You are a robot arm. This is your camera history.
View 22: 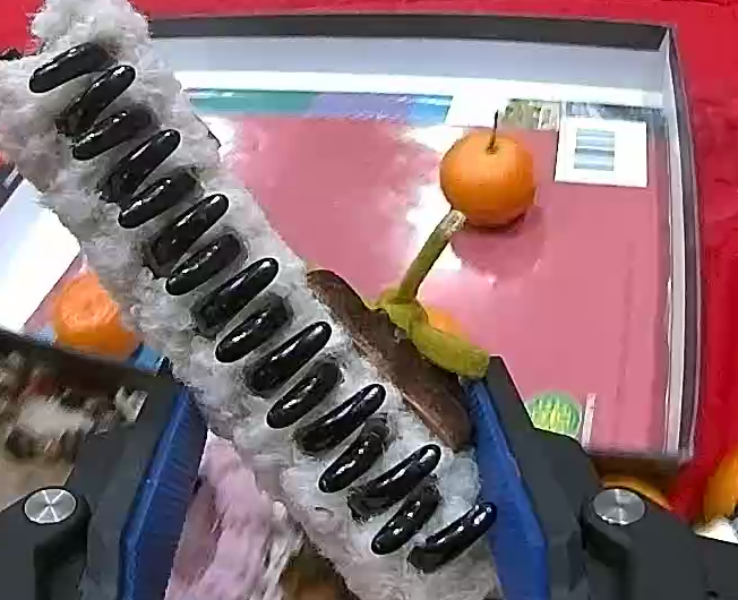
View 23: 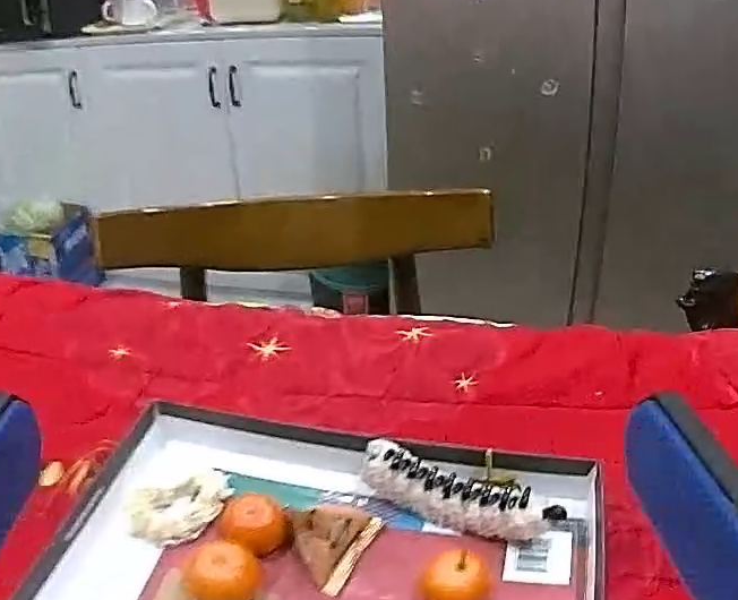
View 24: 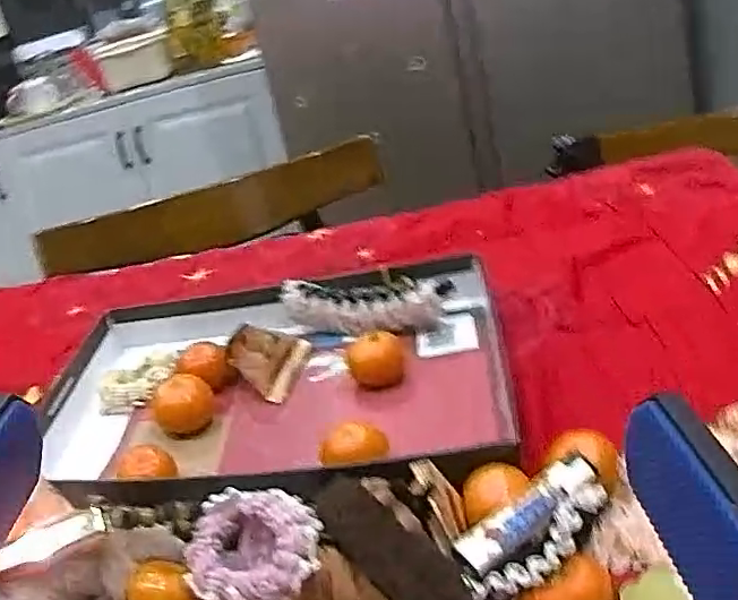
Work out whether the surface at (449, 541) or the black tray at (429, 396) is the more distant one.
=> black tray at (429, 396)
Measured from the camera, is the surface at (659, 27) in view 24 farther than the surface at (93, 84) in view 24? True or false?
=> False.
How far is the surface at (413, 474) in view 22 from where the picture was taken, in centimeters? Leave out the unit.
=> 10.0
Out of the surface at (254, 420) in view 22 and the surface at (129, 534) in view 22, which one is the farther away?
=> surface at (254, 420) in view 22
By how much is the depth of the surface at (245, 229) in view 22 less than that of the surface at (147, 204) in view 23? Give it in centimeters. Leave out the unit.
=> 186.8
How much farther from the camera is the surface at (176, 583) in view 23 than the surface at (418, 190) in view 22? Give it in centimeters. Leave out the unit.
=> 9.7
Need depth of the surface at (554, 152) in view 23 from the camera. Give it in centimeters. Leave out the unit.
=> 126.2
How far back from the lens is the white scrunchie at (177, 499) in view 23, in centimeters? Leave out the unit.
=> 45.5
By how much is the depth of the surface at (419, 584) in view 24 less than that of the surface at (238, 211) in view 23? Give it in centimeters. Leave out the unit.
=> 57.0
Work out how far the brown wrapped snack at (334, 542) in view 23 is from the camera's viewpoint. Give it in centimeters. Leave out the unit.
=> 39.6
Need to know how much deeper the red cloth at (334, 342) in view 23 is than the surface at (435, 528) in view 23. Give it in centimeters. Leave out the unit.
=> 17.5
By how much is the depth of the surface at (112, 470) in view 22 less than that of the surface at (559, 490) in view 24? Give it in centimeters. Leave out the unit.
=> 21.5
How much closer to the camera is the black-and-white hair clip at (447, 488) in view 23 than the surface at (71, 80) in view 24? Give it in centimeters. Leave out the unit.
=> 146.8
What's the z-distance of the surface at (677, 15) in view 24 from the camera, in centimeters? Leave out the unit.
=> 127.8
